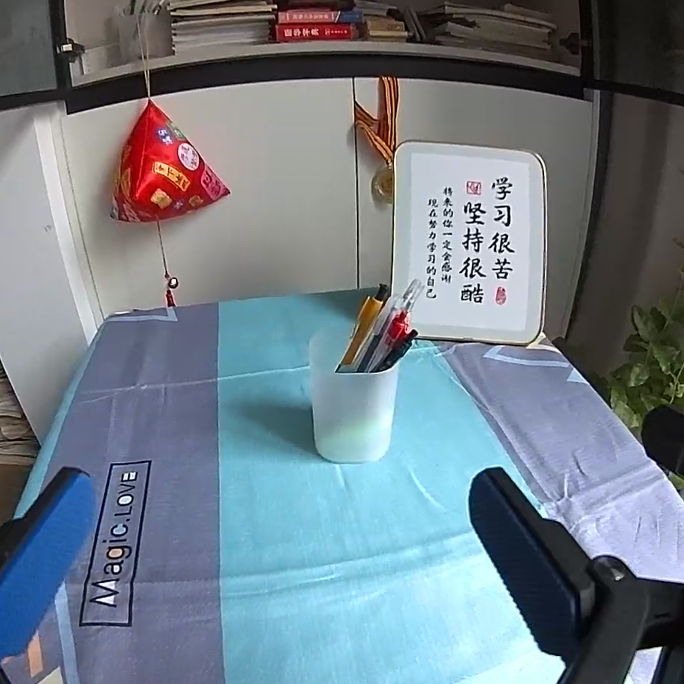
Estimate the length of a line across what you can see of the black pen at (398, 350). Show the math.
Actual size ~ 4.1 cm
Edges: (378, 372), (416, 333)
Size in pixels = sqrt((416 - 378)**2 + (372 - 333)**2) = 54 px
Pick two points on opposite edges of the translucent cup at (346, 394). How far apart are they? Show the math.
Actual size ~ 6.4 cm
Edges: (311, 394), (395, 394)
Size in pixels = 395 - 311 = 84 px
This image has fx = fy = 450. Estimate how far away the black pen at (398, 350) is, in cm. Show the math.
Distance from the camera = focal length * actual size / size in pixels = 450 * 4.1 / 54 = 34.2 cm
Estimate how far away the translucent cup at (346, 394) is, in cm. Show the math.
Distance from the camera = focal length * actual size / size in pixels = 450 * 6.4 / 84 = 34.3 cm
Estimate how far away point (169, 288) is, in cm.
73.2
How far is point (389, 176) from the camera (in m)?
0.76
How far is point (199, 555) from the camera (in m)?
0.30
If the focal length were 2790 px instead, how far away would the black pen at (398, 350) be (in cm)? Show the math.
Distance from the camera = focal length * actual size / size in pixels = 2790 * 4.1 / 54 = 211.8 cm
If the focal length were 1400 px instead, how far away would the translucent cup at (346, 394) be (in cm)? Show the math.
Distance from the camera = focal length * actual size / size in pixels = 1400 * 6.4 / 84 = 106.7 cm
